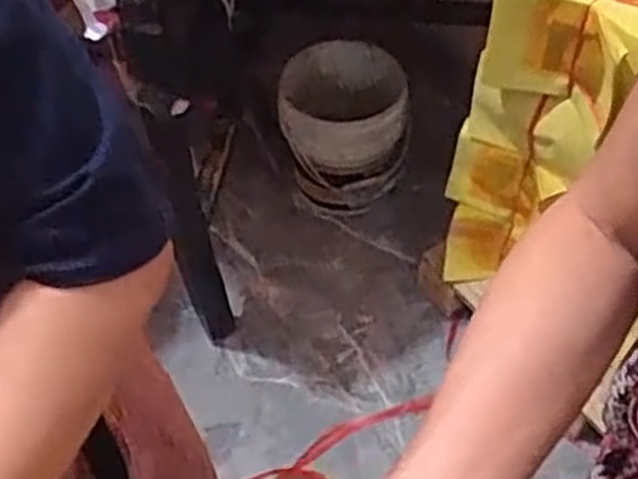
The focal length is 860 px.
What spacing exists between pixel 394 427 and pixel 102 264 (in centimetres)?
113.7

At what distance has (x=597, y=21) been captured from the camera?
1.059 m

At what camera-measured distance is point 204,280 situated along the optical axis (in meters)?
1.580

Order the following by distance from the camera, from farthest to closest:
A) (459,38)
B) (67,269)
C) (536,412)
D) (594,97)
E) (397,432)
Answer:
(459,38)
(397,432)
(594,97)
(67,269)
(536,412)

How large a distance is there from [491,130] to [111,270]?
0.954m

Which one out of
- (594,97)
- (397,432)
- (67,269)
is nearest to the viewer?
(67,269)

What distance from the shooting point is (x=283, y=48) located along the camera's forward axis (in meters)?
1.674

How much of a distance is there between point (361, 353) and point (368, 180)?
346mm

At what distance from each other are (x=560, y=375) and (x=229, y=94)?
53.09 inches

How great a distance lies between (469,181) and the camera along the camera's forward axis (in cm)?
142.3

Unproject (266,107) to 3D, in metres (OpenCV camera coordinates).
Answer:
(-0.105, -0.267, 1.753)

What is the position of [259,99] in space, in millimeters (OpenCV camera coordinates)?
(-118, -279, 1722)

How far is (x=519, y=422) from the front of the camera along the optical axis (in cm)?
38.1

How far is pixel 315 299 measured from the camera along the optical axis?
65.10 inches

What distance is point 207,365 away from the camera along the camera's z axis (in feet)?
5.149

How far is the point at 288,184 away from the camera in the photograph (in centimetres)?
186.2

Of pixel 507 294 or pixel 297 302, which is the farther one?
pixel 297 302

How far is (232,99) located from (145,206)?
1236 mm

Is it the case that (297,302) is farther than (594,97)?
Yes

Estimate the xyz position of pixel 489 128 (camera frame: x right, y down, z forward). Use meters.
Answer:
(0.263, -0.172, 1.321)

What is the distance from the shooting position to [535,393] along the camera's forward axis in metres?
0.386

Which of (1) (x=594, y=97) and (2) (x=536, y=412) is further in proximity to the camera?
(1) (x=594, y=97)

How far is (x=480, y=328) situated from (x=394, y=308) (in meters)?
1.231
